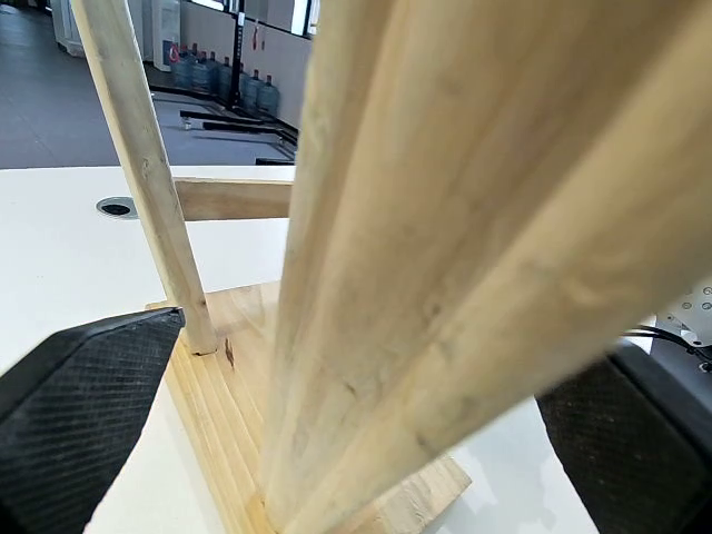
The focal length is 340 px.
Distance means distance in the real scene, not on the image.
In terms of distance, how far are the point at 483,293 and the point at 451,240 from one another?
0.015 m

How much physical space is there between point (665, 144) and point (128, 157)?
0.634ft

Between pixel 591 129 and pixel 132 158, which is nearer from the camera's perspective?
pixel 591 129

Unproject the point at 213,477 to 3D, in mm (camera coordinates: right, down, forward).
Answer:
(-79, 104, 188)

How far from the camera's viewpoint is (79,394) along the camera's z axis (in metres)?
0.061

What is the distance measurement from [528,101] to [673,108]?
31mm

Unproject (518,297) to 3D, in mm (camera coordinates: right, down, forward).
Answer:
(38, 1, 79)

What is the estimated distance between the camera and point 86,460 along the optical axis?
6.2 cm

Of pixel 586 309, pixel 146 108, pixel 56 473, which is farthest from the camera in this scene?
pixel 146 108

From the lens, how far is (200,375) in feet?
0.786

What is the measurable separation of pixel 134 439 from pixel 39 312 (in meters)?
0.280

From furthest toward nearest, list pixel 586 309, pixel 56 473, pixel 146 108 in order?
pixel 146 108 → pixel 586 309 → pixel 56 473

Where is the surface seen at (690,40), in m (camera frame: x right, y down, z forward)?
(0.073, -0.055, 0.071)

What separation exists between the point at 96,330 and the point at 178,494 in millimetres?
175

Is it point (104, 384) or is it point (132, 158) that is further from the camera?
point (132, 158)

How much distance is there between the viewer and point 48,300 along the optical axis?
279mm

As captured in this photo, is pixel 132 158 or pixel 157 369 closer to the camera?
pixel 157 369

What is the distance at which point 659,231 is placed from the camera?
7.6cm

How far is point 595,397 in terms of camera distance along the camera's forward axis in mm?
66

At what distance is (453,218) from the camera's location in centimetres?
7.9

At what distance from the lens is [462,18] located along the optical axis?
0.243 ft

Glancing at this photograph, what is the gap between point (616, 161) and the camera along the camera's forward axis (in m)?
0.075
